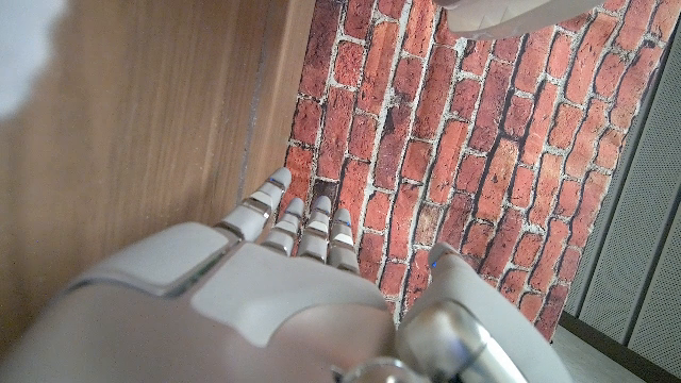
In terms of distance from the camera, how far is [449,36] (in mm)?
533

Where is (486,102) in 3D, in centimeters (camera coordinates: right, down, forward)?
(33.5, -21.2, 55.7)

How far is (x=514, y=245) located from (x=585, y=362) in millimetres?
867

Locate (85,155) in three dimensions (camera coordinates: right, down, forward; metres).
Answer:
(-0.099, -0.016, 0.090)

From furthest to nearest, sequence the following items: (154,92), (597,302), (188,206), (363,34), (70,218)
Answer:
(597,302) > (363,34) > (188,206) > (154,92) > (70,218)

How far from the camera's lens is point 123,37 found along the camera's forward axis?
0.096 metres

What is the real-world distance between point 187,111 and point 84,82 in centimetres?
6.5

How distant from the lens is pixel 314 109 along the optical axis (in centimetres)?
52.6

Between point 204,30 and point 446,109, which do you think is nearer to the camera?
point 204,30

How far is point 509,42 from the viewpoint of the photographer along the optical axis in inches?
21.34

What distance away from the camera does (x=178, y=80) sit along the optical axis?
0.435 feet

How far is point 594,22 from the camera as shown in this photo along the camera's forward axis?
0.542 metres

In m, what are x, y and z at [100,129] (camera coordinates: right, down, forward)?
(-0.097, -0.026, 0.094)

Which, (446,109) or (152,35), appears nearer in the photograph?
(152,35)

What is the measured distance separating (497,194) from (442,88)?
0.914 feet

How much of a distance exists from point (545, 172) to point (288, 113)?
0.638 metres

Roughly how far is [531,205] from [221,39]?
0.724m

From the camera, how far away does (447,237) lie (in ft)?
2.030

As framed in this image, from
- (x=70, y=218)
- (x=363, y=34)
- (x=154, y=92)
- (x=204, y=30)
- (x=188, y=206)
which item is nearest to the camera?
(x=70, y=218)

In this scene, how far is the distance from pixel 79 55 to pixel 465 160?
0.631 metres

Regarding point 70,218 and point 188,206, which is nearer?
point 70,218

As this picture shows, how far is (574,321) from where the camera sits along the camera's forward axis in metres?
1.254

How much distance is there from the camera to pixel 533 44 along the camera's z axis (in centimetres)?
54.7
